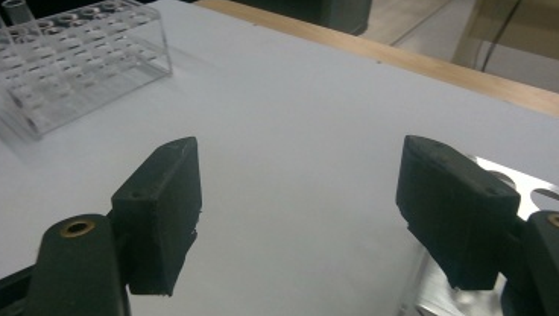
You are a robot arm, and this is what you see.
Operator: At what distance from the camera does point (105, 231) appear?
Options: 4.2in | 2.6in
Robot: 2.6in
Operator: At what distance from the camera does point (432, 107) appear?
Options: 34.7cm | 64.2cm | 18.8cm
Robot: 34.7cm
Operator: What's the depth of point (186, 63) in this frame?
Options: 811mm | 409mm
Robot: 409mm
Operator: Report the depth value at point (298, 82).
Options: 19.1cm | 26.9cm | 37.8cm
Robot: 37.8cm
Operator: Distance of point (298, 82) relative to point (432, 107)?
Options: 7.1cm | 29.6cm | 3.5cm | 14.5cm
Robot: 14.5cm
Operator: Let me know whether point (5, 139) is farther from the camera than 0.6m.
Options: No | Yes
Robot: No
